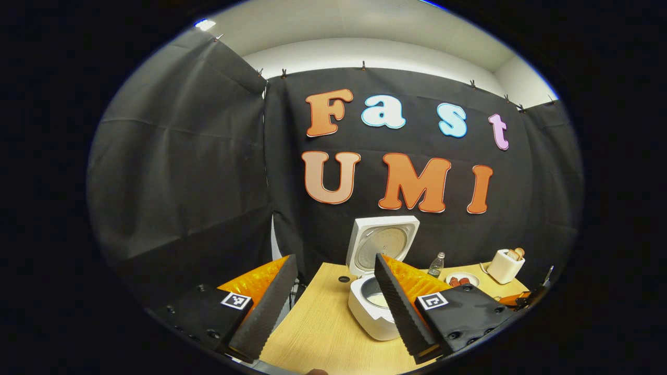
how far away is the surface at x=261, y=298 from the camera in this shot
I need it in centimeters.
7.2 cm, roughly.
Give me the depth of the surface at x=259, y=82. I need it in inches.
The depth is 30.7 in.
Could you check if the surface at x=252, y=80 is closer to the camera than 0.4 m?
No.
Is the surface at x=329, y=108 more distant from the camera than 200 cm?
No.
